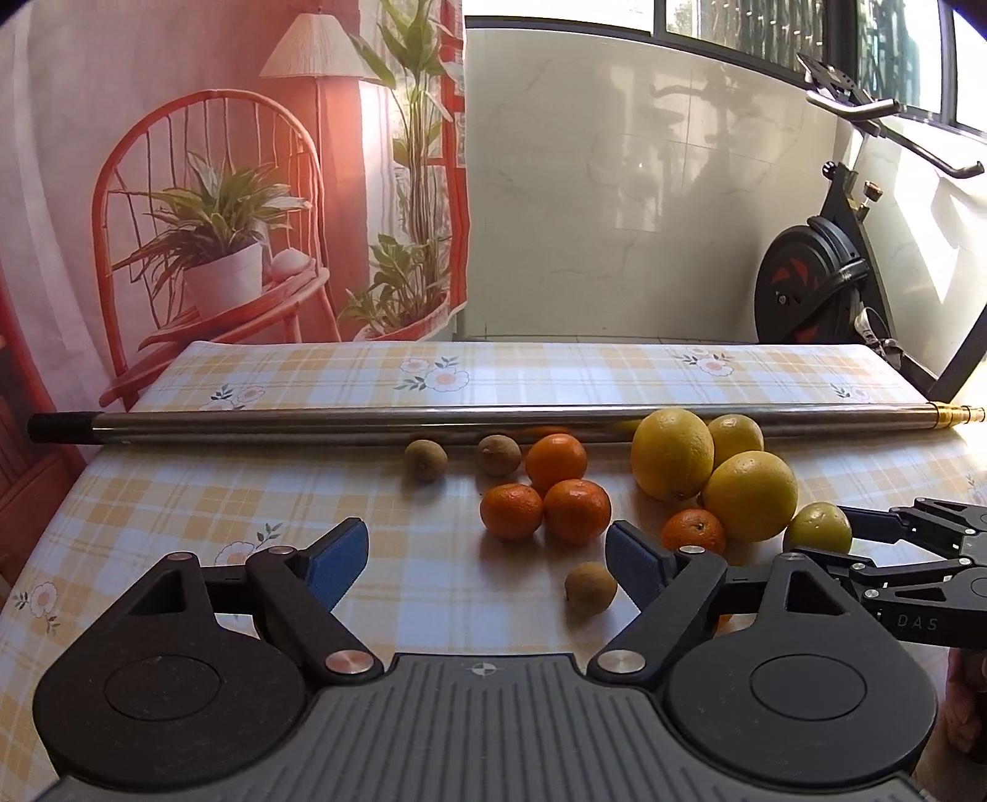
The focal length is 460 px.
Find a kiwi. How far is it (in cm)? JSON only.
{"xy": [498, 455], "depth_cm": 29.1}
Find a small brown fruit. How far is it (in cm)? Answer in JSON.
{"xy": [591, 588], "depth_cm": 21.4}
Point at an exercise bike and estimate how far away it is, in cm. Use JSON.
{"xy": [817, 290], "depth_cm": 94.1}
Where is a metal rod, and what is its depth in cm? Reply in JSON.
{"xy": [615, 421], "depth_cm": 31.5}
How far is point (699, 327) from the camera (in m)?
1.480
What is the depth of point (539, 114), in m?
1.073
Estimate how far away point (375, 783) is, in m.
0.038
